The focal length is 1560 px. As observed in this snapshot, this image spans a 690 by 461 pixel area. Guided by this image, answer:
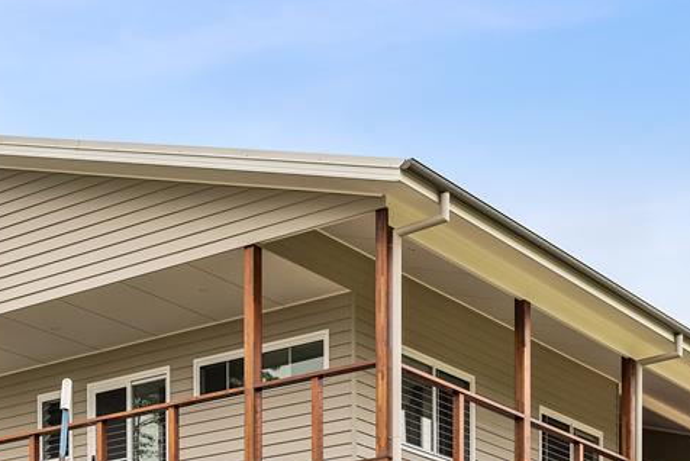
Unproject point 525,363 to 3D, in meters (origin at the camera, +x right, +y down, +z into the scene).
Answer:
(1.92, 1.41, 16.52)

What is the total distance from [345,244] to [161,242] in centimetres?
203

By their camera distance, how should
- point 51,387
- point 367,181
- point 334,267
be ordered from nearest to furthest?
point 367,181
point 334,267
point 51,387

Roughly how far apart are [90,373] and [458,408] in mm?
6985

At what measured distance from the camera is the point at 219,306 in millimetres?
18660

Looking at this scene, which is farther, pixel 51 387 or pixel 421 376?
pixel 51 387

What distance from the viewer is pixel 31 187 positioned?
18406 millimetres

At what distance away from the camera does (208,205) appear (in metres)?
16.3

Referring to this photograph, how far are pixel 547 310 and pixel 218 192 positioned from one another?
410 centimetres

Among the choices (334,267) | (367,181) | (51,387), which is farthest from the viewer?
(51,387)

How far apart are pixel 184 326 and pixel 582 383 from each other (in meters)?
6.01

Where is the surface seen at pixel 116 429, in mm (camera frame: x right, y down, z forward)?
(-2884, 2523, 19860)

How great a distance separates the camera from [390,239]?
15021 millimetres

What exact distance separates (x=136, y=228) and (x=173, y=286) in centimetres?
102

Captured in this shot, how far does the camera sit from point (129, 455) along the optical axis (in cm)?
1890

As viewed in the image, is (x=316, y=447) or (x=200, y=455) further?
(x=200, y=455)

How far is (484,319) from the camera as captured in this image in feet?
65.6

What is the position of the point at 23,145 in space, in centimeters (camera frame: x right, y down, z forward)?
(-363, -95, 1797)

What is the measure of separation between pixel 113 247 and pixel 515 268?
14.5 ft

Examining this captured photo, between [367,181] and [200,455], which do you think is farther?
[200,455]

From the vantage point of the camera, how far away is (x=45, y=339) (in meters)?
20.2

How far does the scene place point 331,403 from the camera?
17844mm

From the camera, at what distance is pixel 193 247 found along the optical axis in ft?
53.7
